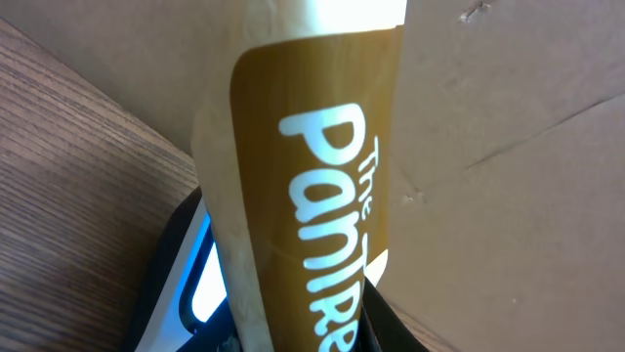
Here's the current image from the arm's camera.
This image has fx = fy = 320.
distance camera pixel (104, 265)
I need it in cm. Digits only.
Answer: 19.0
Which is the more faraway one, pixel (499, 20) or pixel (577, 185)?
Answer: pixel (577, 185)
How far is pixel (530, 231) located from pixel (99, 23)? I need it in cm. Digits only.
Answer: 36.7
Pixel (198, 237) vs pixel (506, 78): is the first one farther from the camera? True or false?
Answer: False
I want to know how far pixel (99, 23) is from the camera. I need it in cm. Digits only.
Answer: 21.8
